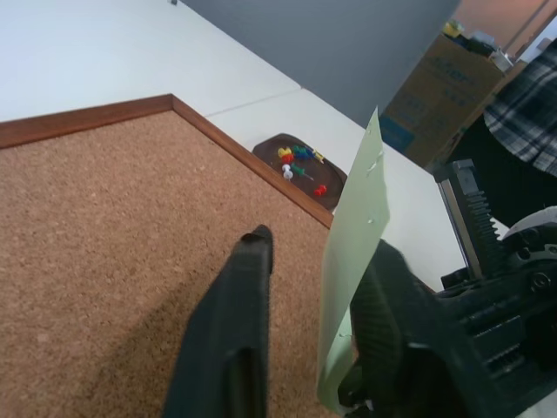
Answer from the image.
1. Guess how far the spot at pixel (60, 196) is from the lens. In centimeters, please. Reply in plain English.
The spot at pixel (60, 196) lies at roughly 16.8 cm from the camera.
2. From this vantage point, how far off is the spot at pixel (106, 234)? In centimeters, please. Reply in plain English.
Looking through the camera, the spot at pixel (106, 234) is about 16.5 cm away.
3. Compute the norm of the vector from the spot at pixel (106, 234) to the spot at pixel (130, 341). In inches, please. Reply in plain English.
From the spot at pixel (106, 234) to the spot at pixel (130, 341) it is 2.2 in.
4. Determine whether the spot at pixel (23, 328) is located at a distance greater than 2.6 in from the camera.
Yes.
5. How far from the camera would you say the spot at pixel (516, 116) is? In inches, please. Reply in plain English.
From the viewpoint of this photo, the spot at pixel (516, 116) is 30.4 in away.
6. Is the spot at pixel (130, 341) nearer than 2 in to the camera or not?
No.
